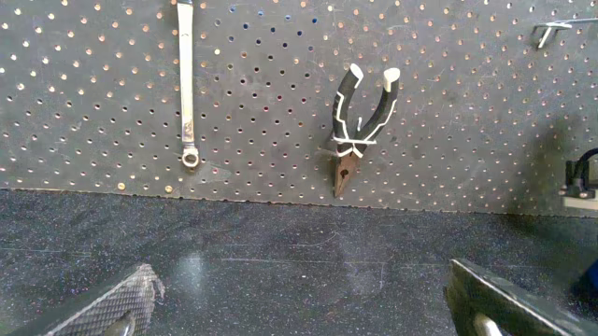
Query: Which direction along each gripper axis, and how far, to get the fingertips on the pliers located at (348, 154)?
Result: It's 45 mm to the right, 59 mm down and 235 mm forward in the gripper's frame.
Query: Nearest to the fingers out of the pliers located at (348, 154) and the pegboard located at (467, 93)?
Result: Closer one's the pliers.
